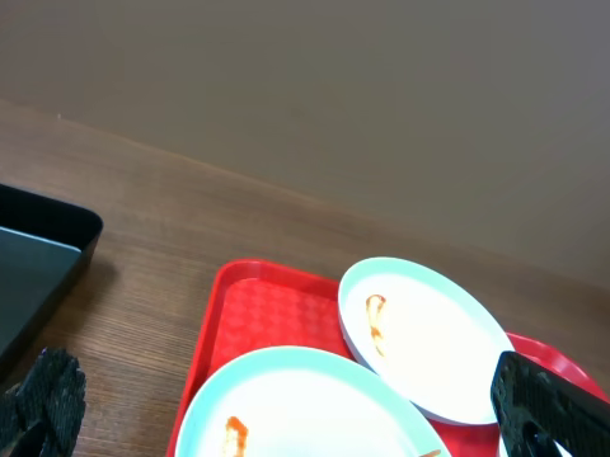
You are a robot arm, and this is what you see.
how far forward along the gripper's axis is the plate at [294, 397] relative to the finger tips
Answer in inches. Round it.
6 inches.
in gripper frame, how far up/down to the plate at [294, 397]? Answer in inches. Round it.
Down by 7 inches.
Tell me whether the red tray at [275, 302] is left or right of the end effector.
Left.
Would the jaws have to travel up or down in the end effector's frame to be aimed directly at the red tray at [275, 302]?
Down.
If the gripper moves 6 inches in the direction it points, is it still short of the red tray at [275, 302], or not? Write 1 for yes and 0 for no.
1
